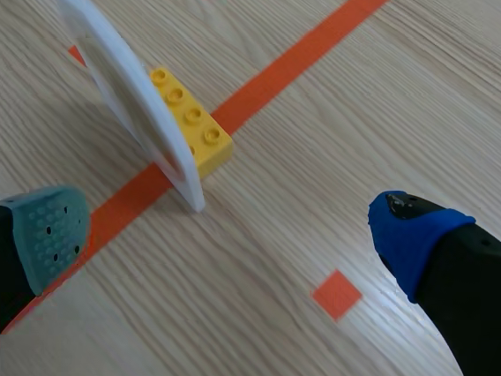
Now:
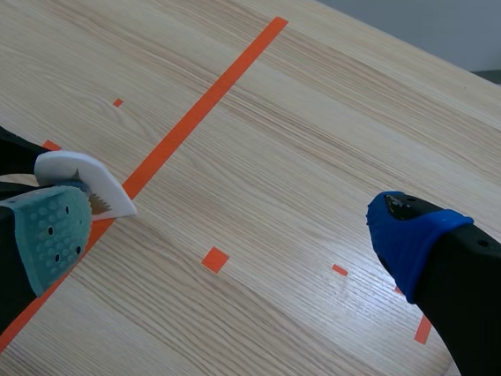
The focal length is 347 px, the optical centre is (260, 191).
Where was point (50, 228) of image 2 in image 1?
on the gripper
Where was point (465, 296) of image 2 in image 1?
on the gripper
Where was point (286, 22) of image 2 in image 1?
out of view
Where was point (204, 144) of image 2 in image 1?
[339, 82]
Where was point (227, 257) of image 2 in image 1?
[357, 293]
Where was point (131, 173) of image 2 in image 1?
[212, 110]
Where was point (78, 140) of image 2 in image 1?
[137, 42]
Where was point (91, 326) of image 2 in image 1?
[103, 367]
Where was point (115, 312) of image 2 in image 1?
[148, 351]
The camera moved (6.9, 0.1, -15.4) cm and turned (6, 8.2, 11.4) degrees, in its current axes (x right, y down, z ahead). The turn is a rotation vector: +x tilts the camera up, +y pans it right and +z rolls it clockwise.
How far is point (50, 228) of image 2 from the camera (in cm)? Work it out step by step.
In image 1: it moves with the camera, so can't triangulate
Depth ≈ 9.3 cm
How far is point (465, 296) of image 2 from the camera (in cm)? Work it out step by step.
In image 1: it moves with the camera, so can't triangulate
Depth ≈ 7.6 cm
